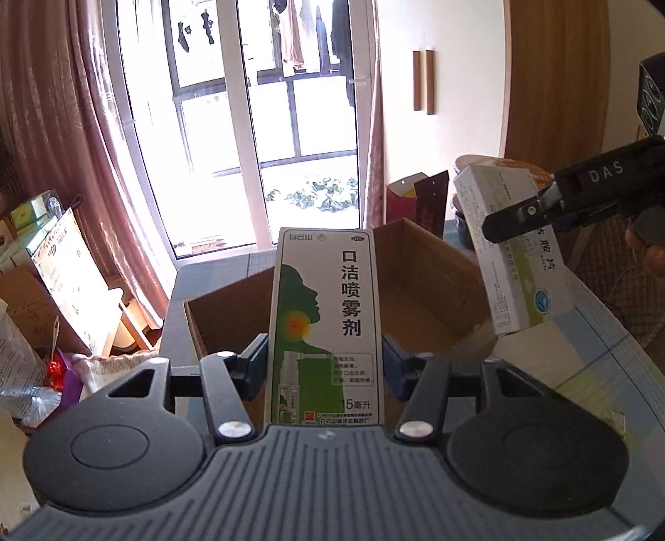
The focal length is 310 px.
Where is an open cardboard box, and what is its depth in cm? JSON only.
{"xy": [420, 291], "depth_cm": 48.2}
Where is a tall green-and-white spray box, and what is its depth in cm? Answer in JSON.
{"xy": [325, 325], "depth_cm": 14.1}
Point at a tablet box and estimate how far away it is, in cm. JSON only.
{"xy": [511, 266], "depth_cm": 17.5}
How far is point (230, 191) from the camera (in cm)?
170.7
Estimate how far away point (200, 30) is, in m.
1.420
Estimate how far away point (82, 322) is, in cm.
81.3
